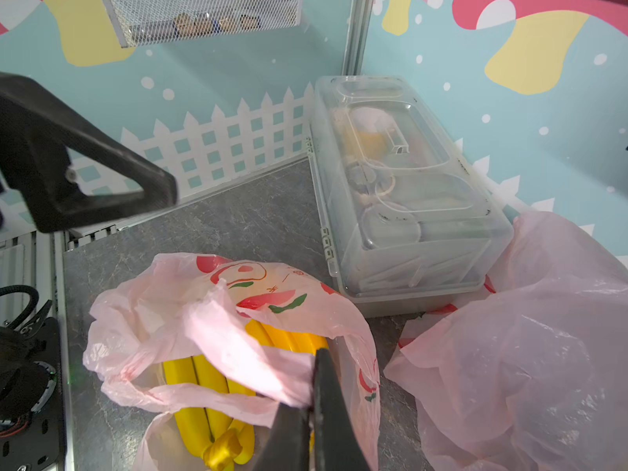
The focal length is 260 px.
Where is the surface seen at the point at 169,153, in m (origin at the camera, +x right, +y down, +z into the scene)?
(-0.322, -0.170, 0.573)

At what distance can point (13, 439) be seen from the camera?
33.2cm

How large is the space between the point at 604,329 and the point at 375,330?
273 mm

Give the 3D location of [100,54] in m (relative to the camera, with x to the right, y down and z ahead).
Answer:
(-0.344, -0.271, 0.407)

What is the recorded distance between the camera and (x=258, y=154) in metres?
0.72

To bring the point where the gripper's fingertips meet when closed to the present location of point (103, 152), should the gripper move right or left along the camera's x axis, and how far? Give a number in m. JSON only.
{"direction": "left", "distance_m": 0.093}

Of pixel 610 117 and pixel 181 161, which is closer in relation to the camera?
pixel 610 117

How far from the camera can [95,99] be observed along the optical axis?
0.44 m

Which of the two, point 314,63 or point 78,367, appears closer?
point 78,367

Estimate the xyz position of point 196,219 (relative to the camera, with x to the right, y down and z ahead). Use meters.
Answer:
(-0.260, -0.034, 0.572)

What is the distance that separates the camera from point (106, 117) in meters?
0.47

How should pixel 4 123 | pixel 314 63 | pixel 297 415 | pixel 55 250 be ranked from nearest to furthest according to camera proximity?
pixel 297 415
pixel 4 123
pixel 55 250
pixel 314 63

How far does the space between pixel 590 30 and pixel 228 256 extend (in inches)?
25.20

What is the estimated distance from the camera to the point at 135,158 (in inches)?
4.68

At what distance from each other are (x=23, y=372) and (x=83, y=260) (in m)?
0.21

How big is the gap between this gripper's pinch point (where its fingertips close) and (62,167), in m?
0.15

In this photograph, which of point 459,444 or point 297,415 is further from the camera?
point 459,444

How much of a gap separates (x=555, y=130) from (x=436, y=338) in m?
0.37

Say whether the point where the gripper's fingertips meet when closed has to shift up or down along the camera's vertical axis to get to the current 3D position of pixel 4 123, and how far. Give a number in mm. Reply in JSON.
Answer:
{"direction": "up", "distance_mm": 93}

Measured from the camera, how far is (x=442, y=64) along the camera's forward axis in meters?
0.53

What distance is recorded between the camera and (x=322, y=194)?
47.7 centimetres

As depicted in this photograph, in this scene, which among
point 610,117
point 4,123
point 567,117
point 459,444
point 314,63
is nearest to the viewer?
point 4,123

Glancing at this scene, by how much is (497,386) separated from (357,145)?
0.32 metres

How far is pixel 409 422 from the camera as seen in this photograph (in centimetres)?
38.9

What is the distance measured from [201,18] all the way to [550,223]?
531 mm

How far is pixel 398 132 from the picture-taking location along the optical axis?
434 millimetres

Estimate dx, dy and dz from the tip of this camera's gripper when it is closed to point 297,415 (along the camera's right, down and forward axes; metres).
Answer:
(-0.003, -0.005, -0.028)
